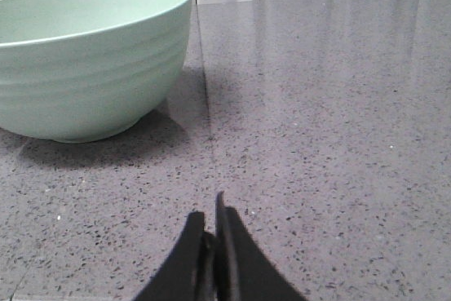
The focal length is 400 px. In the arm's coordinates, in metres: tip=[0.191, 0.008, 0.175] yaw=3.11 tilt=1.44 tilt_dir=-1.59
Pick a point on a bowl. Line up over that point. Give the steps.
Bowl: at (70, 59)
Spot straight below the gripper: below the picture
Error right in the picture: about -0.080 m
Error up in the picture: about 0.136 m
Picture right, in the arm's axes = (cos(yaw), sin(yaw)) = (cos(3.11), sin(3.11)) = (-1.000, 0.032)
Picture up, in the arm's axes = (-sin(yaw), cos(yaw)) = (-0.032, -1.000)
Move = error right * picture right + error up * picture up = -0.080 * (-1.000, 0.032) + 0.136 * (-0.032, -1.000) = (0.076, -0.139) m
New position = tip + move = (0.191, 0.008) + (0.076, -0.139) = (0.267, -0.131) m
Distance to move = sqrt(0.076^2 + (-0.139)^2) = 0.158 m
Already lined up (within 0.02 m)? 0.158 >= 0.02, so no
